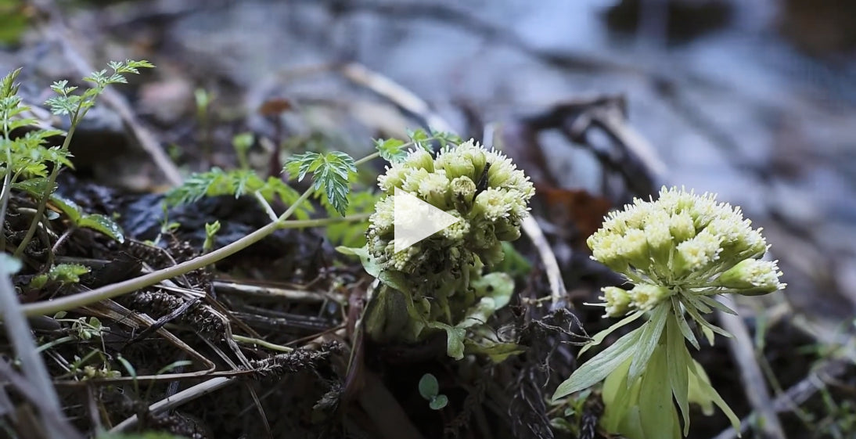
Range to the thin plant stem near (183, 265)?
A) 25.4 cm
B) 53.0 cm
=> A) 25.4 cm
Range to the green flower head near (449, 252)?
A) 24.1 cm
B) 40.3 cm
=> A) 24.1 cm
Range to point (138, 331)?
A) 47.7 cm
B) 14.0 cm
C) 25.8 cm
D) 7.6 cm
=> C) 25.8 cm
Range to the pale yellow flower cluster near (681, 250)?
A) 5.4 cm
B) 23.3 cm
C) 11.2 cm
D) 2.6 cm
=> B) 23.3 cm
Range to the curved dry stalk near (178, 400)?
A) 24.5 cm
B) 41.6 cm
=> A) 24.5 cm
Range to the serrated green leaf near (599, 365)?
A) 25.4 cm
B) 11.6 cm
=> A) 25.4 cm
